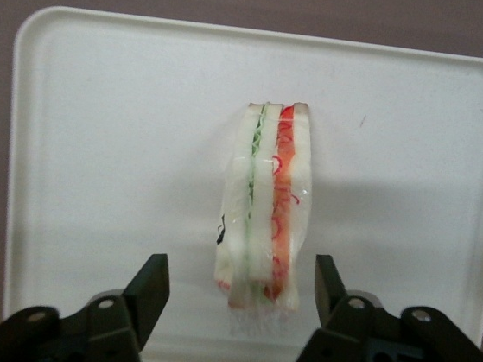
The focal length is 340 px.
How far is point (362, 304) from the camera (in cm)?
10.8
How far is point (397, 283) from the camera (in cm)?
27.3
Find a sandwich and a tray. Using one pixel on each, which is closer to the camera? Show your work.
Sandwich: at (263, 210), depth ≈ 17.8 cm
Tray: at (103, 129), depth ≈ 25.3 cm
Comparison: 17.8 < 25.3
Closer: sandwich
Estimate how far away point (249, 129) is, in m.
0.21
